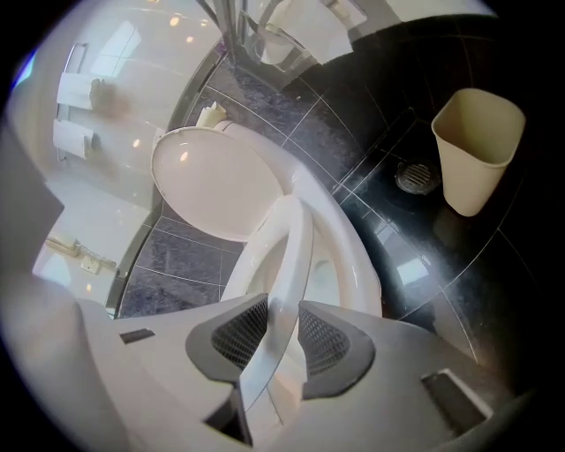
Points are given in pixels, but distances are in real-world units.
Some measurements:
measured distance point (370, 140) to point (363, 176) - 8.2 inches.
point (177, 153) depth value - 11.9 inches.
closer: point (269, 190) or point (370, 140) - Point (269, 190).
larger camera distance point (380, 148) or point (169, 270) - Point (380, 148).
